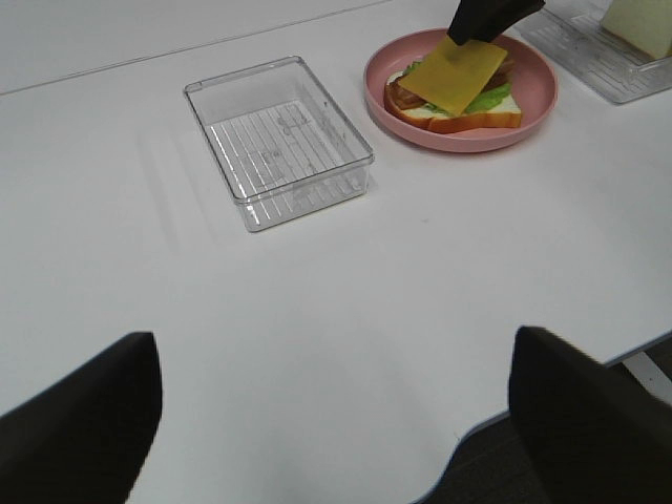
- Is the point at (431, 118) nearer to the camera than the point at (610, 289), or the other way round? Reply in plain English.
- The closer one is the point at (610, 289).
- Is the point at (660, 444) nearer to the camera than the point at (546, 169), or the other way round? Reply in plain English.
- The closer one is the point at (660, 444).
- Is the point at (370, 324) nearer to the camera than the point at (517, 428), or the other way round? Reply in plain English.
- The closer one is the point at (517, 428).
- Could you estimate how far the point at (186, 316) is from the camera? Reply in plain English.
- Approximately 16.3 in.
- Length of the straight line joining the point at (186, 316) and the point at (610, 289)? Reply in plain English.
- About 13.4 in.
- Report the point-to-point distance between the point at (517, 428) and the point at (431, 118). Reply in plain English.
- Estimated: 17.9 in.
